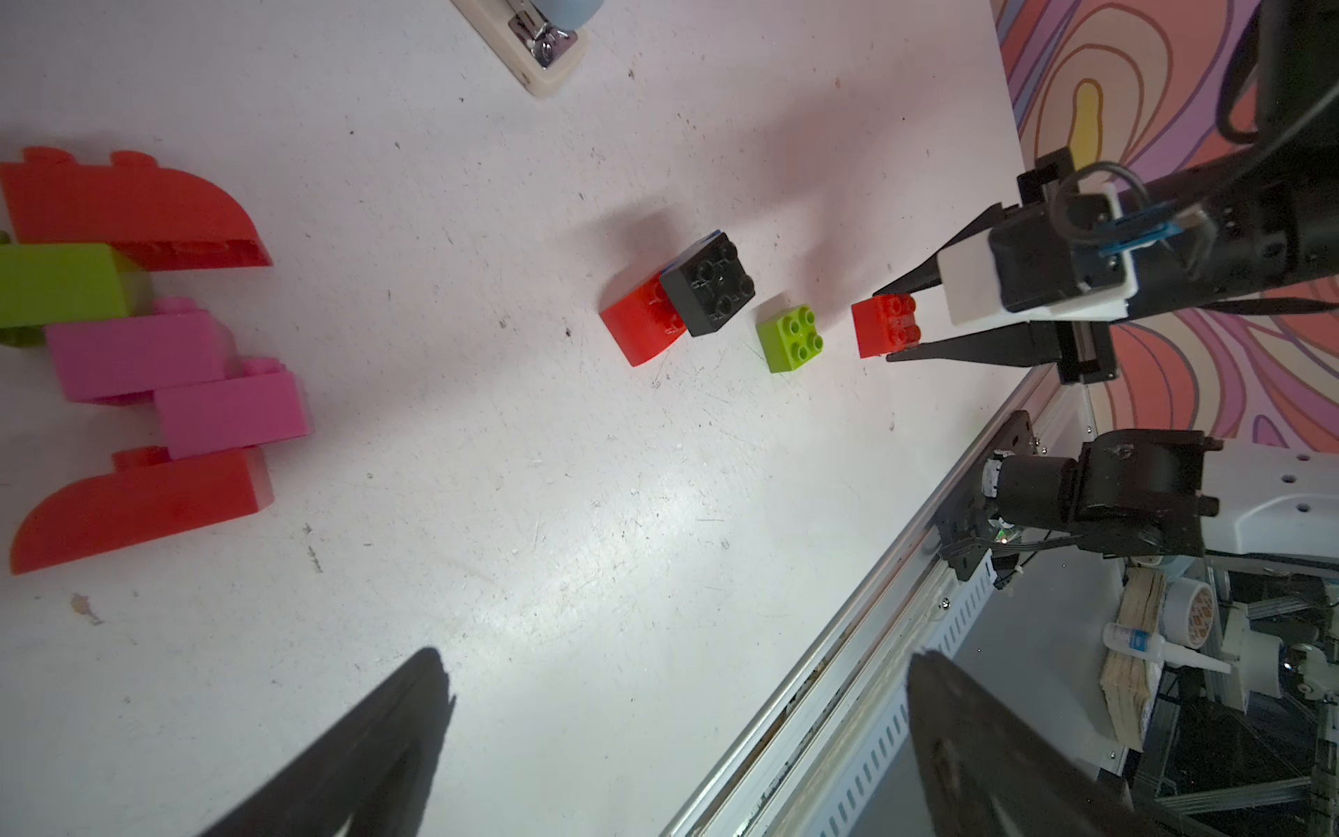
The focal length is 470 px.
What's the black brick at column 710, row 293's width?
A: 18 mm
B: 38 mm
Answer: B: 38 mm
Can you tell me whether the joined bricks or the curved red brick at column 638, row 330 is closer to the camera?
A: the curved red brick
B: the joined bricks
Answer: B: the joined bricks
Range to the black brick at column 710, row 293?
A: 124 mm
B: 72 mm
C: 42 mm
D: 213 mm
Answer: D: 213 mm
